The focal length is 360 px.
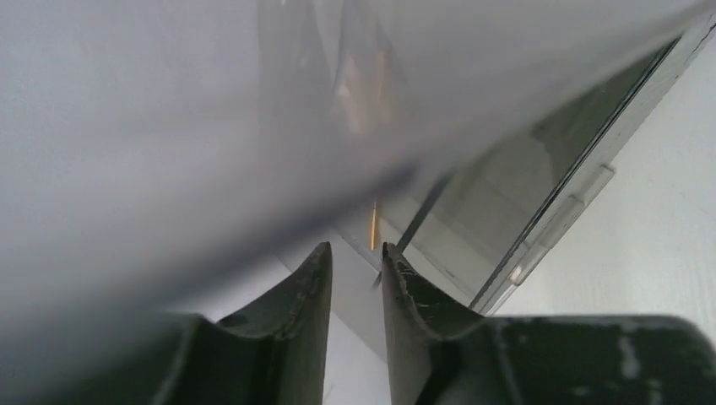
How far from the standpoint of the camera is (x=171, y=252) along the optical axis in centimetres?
36.8

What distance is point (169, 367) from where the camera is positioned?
0.103 ft

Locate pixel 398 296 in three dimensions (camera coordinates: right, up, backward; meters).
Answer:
(0.010, -0.023, -0.089)

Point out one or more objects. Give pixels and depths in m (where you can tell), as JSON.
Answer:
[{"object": "gold stick", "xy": [372, 228]}, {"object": "thin dark handle", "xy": [422, 215], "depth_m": 0.335}]

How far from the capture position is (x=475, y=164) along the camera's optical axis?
0.990 ft

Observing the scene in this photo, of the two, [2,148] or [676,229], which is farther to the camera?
[2,148]

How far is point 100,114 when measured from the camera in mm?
336

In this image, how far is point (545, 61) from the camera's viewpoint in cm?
25.1

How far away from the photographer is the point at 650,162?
234 millimetres

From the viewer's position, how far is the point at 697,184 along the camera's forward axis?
0.728ft

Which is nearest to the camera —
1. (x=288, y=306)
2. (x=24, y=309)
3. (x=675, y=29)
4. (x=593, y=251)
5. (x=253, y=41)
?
(x=288, y=306)

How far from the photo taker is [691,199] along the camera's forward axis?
8.92 inches

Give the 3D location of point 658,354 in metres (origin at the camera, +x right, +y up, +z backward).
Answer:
(0.026, -0.013, -0.031)

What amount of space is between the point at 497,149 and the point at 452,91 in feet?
0.197

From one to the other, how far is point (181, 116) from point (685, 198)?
43.1cm

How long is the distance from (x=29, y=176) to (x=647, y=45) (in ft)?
1.524

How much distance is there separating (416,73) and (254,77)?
0.676ft

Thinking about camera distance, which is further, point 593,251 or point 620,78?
point 593,251
